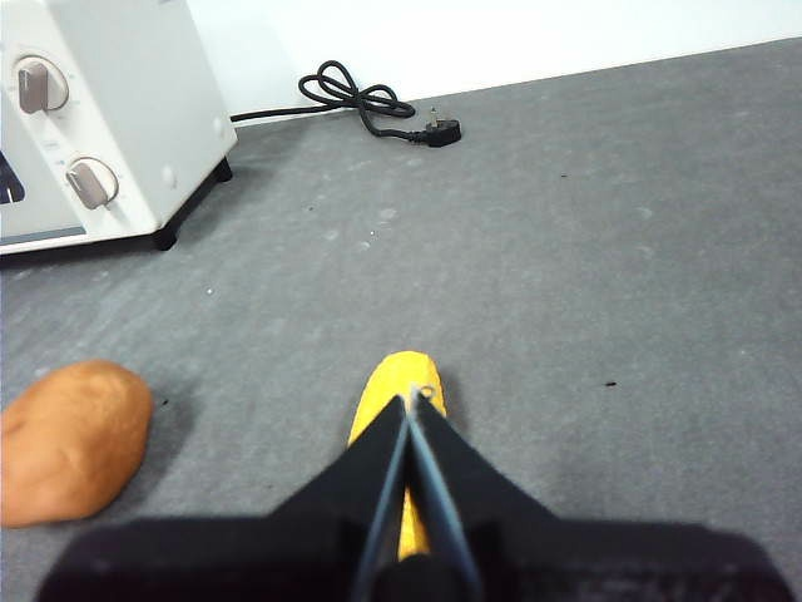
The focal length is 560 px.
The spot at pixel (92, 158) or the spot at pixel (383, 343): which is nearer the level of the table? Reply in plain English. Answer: The spot at pixel (383, 343) is lower.
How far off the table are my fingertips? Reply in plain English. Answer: I'd estimate 116 mm.
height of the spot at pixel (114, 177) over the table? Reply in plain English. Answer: It's 78 mm up.
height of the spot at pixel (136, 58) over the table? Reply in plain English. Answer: Its height is 146 mm.
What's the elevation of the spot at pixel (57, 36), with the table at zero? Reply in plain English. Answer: It's 179 mm up.
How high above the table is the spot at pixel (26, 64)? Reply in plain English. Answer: It's 167 mm up.
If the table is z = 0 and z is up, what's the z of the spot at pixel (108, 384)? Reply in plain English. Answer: It's 49 mm up.
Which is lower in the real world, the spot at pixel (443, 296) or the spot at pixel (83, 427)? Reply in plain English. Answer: It's the spot at pixel (443, 296).
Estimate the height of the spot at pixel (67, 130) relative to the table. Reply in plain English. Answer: Its height is 119 mm.
